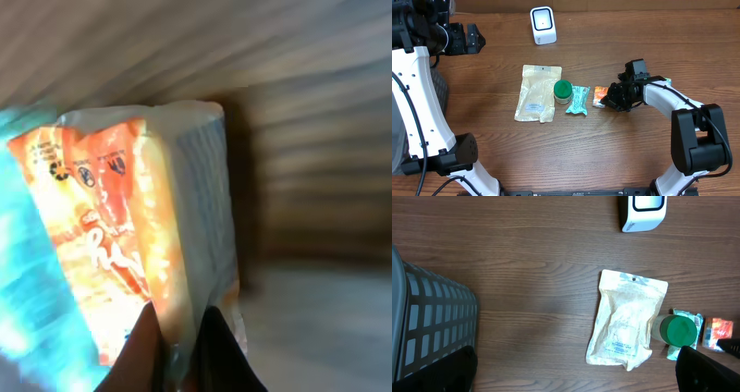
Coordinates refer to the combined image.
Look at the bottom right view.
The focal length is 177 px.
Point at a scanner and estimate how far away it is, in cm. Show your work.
Position in the image: (642, 211)
Endpoints: (618, 214), (665, 214)
Size in pixels = 665 − 618 = 47 px
Real size ≈ 10.8 cm
Distance from the camera = focal length × real size ÷ size in pixels = 177 × 10.8 ÷ 47 = 40.7 cm
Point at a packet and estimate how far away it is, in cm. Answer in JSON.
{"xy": [717, 331], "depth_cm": 41.4}
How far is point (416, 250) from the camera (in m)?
0.413
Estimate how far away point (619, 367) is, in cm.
43.4
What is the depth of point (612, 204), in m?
0.449
